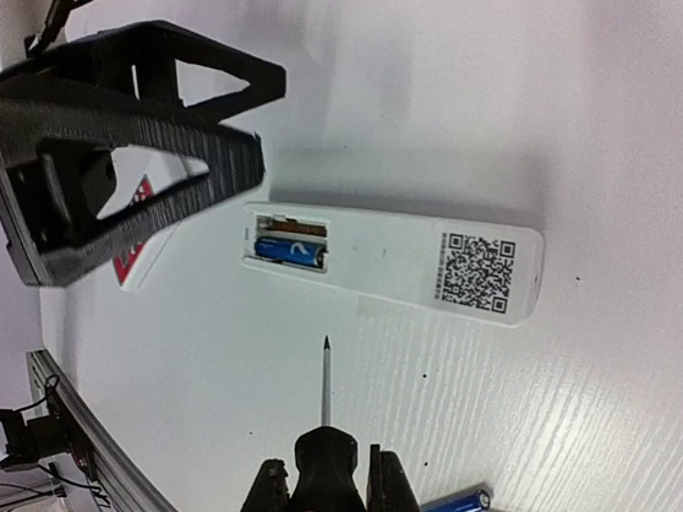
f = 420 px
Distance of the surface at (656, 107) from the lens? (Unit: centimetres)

In this image, the depth of the surface at (656, 107) is roughly 12 centimetres.

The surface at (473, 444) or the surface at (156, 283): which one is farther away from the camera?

Between the surface at (473, 444) and the surface at (156, 283), the greater distance from the camera belongs to the surface at (156, 283).

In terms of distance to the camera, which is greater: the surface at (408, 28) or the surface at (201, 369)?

Comparing the surface at (408, 28) with the surface at (201, 369), the object at greater depth is the surface at (201, 369).

